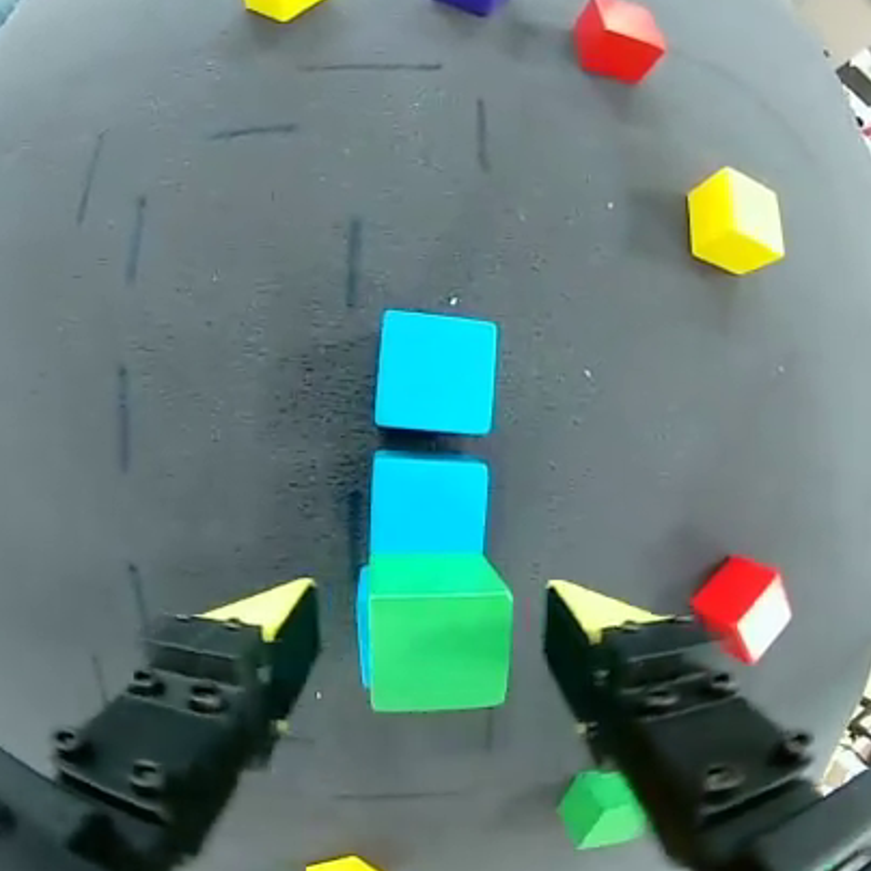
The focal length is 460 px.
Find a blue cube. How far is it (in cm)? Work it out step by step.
Pixel: (436, 376)
Endpoints: (380, 367), (494, 379)
Apparent size = sqrt((494 - 380)^2 + (379 - 367)^2) = 115 px
True size ≈ 2.9 cm
Depth = focal length * true size / apparent size = 460 * 2.9 / 115 = 11.6 cm
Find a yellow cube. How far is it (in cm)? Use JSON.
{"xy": [734, 212], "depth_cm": 12.7}
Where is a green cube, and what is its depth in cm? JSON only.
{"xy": [440, 611], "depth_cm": 8.6}
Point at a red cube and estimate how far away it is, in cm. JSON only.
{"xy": [632, 52], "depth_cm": 13.4}
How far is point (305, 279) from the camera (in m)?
0.142
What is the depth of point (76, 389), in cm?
13.2
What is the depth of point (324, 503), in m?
0.142
